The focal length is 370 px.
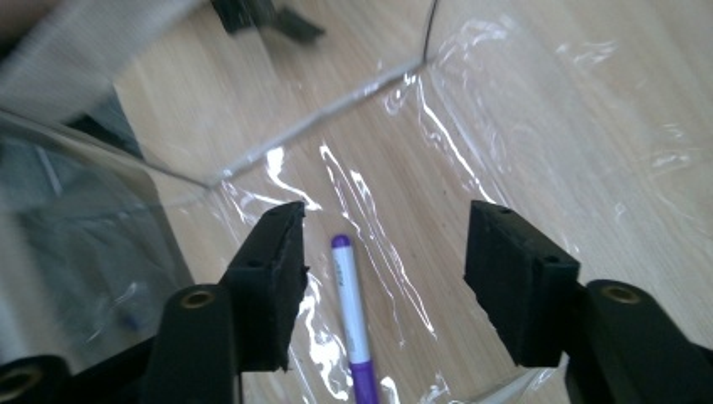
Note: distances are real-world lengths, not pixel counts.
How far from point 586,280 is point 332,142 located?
0.210m

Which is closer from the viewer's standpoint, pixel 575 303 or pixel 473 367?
pixel 575 303

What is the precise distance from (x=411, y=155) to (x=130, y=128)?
23.1 centimetres

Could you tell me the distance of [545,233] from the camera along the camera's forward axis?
10.40 inches

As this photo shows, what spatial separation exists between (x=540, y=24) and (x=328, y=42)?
167 mm

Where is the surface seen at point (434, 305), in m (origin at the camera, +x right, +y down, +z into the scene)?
(0.057, 0.075, 0.264)

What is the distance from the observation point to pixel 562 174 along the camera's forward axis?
0.881 feet

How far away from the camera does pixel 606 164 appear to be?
267 millimetres

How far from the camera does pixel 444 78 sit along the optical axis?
0.932 feet

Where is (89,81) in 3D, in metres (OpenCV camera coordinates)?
(-0.097, -0.044, 0.132)

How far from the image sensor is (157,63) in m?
0.305

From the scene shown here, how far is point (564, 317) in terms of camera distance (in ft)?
0.238

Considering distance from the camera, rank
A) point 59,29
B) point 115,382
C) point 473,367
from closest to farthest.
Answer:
point 115,382 → point 59,29 → point 473,367

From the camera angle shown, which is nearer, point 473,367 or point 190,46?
point 473,367

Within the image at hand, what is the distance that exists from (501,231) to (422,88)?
0.728 feet

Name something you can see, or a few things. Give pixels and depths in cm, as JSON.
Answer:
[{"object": "purple marker", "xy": [352, 324], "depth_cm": 25.4}]

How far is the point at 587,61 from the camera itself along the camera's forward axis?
0.277 metres

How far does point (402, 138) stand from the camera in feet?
0.922
